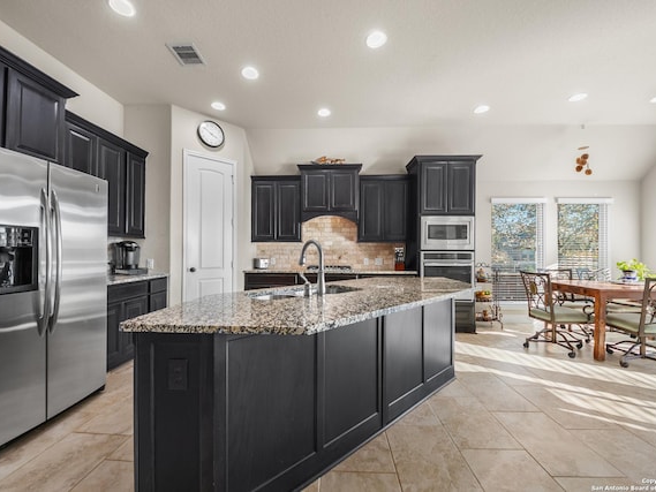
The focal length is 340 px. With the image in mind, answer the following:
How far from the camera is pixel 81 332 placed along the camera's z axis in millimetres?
2487

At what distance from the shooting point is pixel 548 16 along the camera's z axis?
2.65 meters

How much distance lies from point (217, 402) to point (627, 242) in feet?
24.4

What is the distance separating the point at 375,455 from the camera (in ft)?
6.47

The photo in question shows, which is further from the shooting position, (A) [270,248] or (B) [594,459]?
(A) [270,248]

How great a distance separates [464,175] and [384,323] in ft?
12.1

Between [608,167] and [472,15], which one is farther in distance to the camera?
[608,167]

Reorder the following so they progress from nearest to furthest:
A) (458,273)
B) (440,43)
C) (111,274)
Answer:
1. (440,43)
2. (111,274)
3. (458,273)

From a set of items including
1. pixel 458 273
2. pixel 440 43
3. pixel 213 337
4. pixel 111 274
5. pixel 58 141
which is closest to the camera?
pixel 213 337

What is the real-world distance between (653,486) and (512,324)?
4.08 metres

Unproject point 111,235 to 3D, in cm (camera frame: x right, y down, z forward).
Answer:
(-233, -11, 356)

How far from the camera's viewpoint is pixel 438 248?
16.7 ft

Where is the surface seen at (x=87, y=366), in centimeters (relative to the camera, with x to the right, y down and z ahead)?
(-187, 94, 256)

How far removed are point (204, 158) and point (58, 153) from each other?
214 centimetres

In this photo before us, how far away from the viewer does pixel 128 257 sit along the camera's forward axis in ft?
12.6

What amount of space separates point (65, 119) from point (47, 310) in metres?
1.60

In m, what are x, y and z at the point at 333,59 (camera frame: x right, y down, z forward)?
(0.05, -1.79, 3.23)

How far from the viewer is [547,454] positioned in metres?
2.03

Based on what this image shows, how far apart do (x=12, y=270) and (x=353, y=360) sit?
2.14 metres

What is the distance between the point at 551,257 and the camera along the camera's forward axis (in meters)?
6.03

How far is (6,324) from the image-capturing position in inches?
76.4

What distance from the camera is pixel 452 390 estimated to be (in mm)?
2952

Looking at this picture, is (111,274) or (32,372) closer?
(32,372)
